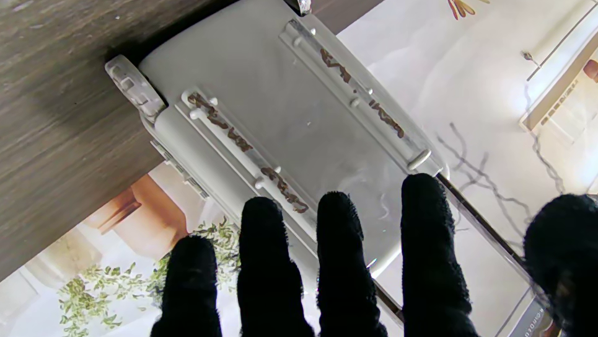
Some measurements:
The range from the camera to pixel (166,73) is 30 centimeters.
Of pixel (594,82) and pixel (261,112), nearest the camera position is pixel (261,112).
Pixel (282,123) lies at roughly 29 centimeters from the camera.
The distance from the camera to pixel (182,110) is 29 centimeters.
